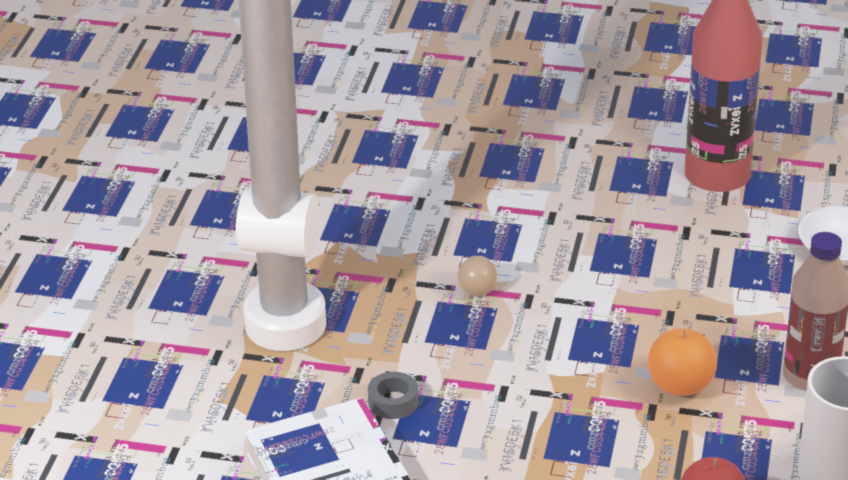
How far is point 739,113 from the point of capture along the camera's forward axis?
239.2 cm

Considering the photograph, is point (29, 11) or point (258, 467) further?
point (29, 11)

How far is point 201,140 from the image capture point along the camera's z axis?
8.388 ft

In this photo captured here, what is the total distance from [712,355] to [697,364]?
2.4 centimetres

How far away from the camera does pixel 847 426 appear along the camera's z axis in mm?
1997

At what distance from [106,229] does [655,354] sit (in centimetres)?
65.8

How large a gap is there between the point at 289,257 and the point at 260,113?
0.572ft

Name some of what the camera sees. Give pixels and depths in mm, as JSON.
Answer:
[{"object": "bottle", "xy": [816, 310], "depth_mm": 2115}]

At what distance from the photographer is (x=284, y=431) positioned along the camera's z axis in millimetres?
2101

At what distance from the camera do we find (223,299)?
91.17 inches

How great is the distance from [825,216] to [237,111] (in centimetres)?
71.8

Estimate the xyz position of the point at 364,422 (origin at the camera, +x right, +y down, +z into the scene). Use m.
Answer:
(-0.058, 0.179, 2.109)

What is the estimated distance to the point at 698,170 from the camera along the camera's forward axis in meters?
2.45

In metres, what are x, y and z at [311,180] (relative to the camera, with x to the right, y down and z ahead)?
(-0.130, -0.069, 2.487)

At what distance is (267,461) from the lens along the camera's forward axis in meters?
2.07

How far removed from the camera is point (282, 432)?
2.10 m

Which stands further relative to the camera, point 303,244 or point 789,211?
point 789,211

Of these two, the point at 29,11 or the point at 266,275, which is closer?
the point at 266,275
